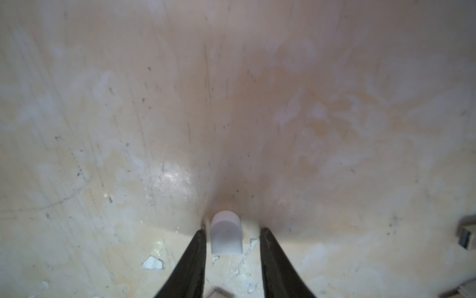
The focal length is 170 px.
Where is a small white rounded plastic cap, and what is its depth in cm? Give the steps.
Pixel: (227, 236)
Opposite edges: (209, 233), (242, 232)
Span in the image = sqrt((242 - 209)**2 + (233 - 232)**2) = 33 px
Real span ~ 1.7 cm
Distance = focal length * real span / span in the image = 170 * 1.7 / 33 = 8.8 cm
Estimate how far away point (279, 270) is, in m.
0.07
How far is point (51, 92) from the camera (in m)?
0.07
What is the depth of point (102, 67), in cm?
7.1
